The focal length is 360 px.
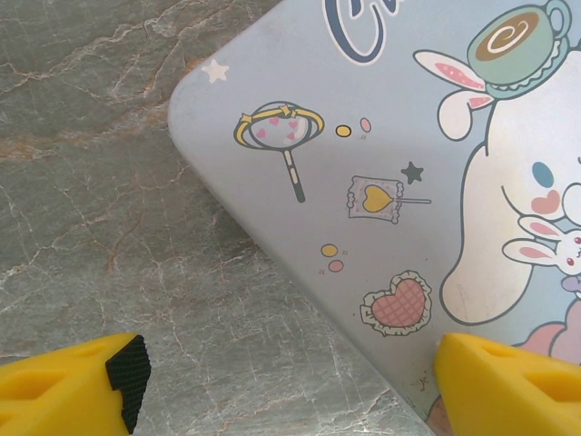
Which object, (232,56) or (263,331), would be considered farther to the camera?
(263,331)

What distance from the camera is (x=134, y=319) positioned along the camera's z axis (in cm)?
15.1

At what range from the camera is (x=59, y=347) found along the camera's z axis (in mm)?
146

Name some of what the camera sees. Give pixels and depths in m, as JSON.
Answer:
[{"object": "grey marbled table", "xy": [91, 182], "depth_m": 0.152}]

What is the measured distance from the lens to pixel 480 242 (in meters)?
0.10

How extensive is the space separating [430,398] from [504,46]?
0.10 m

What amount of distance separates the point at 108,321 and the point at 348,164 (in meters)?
0.12

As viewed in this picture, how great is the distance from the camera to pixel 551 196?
0.10 m

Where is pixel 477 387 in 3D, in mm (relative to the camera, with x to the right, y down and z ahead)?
(41, 36, 75)

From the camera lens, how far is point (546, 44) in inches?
4.08

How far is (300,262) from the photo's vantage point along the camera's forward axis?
0.10 meters

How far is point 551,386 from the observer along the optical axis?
0.233 feet

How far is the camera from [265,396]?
0.16 meters

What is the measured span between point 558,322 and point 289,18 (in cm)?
11.4

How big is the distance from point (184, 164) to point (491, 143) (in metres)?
0.12

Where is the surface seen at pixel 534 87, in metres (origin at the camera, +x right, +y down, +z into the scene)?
(0.072, -0.038, 0.103)

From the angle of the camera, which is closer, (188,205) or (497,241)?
(497,241)
